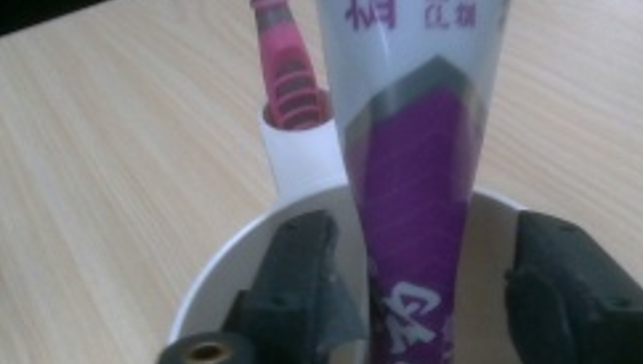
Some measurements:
From the camera's point of view, which is nearer: point (490,232) or point (522,94)? Tell me briefly.
I'd say point (490,232).
If you measured from the camera, would point (248,115) or point (94,81) be closer? Tell me briefly.
Looks like point (248,115).
what's the real distance point (94,81) to point (160,293)
Tell me briefly.
Somewhere around 0.184 metres.
whether point (160,293) is farther from the viewer than point (506,235)
True or false?
True
Where along the depth axis is point (306,134), counting from the camera? Tell me briefly.
Its depth is about 0.137 metres.
